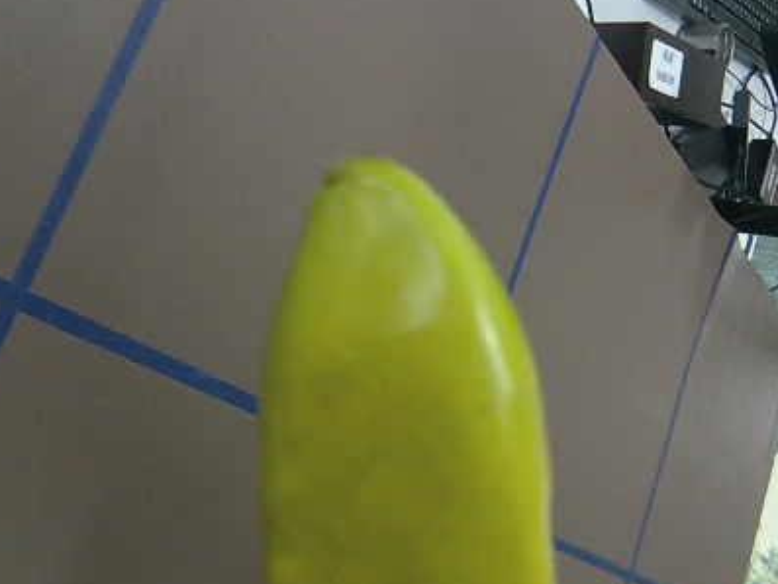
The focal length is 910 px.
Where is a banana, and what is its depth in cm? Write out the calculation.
Location: (406, 479)
Edges: (261, 407), (540, 399)
Size in pixels = √((540 − 261)² + (407 − 399)²) = 279 px
Physical size ≈ 3.8 cm
Depth = focal length × physical size / size in pixels = 910 × 3.8 / 279 = 12.4 cm
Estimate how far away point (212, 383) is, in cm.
50.0
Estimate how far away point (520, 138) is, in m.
0.696
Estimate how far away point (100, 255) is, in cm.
44.0
